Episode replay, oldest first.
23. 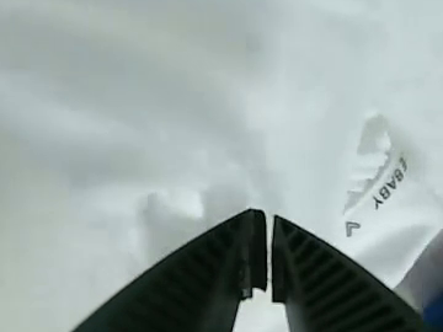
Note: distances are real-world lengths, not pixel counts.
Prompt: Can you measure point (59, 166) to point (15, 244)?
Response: A straight line from point (59, 166) to point (15, 244) would be 0.031 m long.

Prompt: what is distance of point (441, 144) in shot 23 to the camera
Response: The camera sees point (441, 144) in shot 23 at a depth of 0.181 m.

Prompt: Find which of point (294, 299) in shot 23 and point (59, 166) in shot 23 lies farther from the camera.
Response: Between point (59, 166) in shot 23 and point (294, 299) in shot 23, the one that lies farther from the camera is point (59, 166) in shot 23.

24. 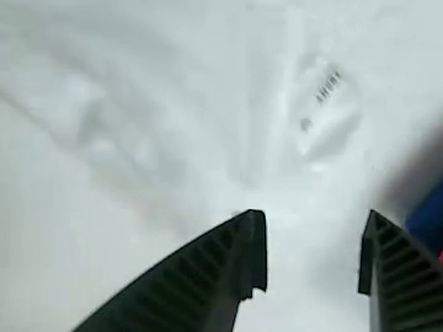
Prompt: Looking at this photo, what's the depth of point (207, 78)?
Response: In camera coordinates, point (207, 78) has a depth of 0.243 m.

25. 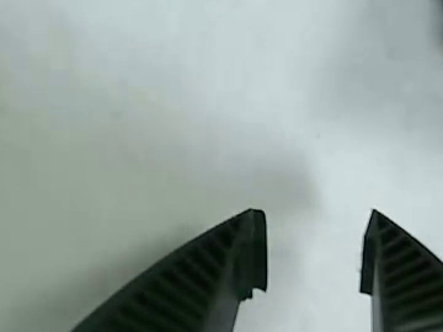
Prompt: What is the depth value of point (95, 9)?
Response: Point (95, 9) appears at a camera distance of 0.136 m.

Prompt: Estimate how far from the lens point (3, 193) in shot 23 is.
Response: Point (3, 193) in shot 23 has a depth from the camera of 0.185 m.

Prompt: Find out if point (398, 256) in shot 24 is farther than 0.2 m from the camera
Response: no

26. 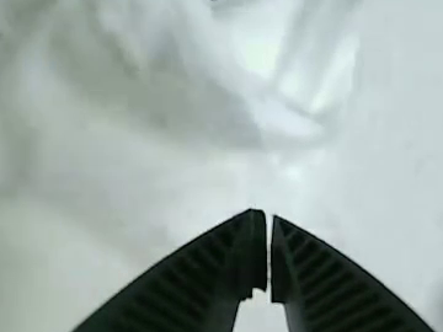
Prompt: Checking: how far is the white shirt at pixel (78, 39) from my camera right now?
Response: Along the camera's viewing axis, the white shirt at pixel (78, 39) is 0.228 m out.

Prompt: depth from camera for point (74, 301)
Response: Along the camera's viewing axis, point (74, 301) is 0.217 m out.

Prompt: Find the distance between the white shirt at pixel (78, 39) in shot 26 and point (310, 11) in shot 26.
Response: From the white shirt at pixel (78, 39) in shot 26 to point (310, 11) in shot 26 it is 0.096 m.

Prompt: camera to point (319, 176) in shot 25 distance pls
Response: Along the camera's viewing axis, point (319, 176) in shot 25 is 0.140 m out.

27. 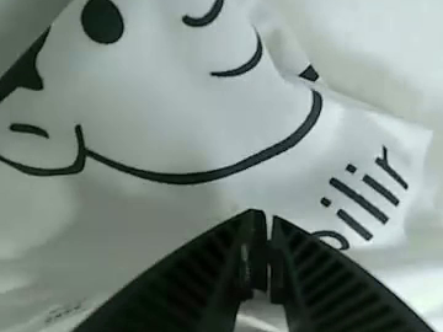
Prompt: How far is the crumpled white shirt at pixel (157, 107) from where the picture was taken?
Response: The camera depth at the crumpled white shirt at pixel (157, 107) is 0.141 m.

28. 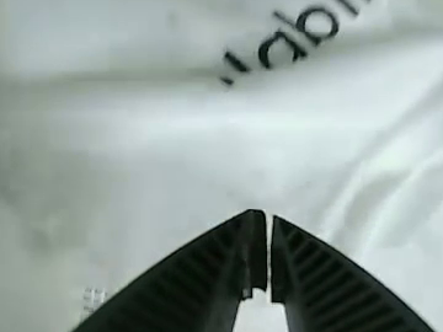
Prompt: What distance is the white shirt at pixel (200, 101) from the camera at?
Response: The depth of the white shirt at pixel (200, 101) is 0.197 m.

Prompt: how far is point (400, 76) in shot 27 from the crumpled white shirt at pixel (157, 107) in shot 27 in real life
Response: The straight-line distance between the crumpled white shirt at pixel (157, 107) in shot 27 and point (400, 76) in shot 27 is 0.075 m.

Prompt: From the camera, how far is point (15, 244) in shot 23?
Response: Along the camera's viewing axis, point (15, 244) in shot 23 is 0.189 m out.

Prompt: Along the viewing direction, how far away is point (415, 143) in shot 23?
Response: The distance between the camera and point (415, 143) in shot 23 comes out to 0.181 m.

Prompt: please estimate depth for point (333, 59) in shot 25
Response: In camera coordinates, point (333, 59) in shot 25 has a depth of 0.142 m.

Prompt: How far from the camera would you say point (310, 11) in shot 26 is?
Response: The z-distance from the camera to point (310, 11) in shot 26 is 0.236 m.

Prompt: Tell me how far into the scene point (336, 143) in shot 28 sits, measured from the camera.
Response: In camera coordinates, point (336, 143) in shot 28 has a depth of 0.205 m.

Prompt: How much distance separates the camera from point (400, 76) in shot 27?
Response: The distance between the camera and point (400, 76) in shot 27 comes out to 0.163 m.

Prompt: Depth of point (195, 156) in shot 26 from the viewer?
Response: The camera depth at point (195, 156) in shot 26 is 0.226 m.

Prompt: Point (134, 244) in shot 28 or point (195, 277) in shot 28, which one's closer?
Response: From the camera's viewpoint, the closer of point (195, 277) in shot 28 and point (134, 244) in shot 28 is point (195, 277) in shot 28.

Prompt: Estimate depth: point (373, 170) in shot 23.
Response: The z-distance from the camera to point (373, 170) in shot 23 is 0.161 m.

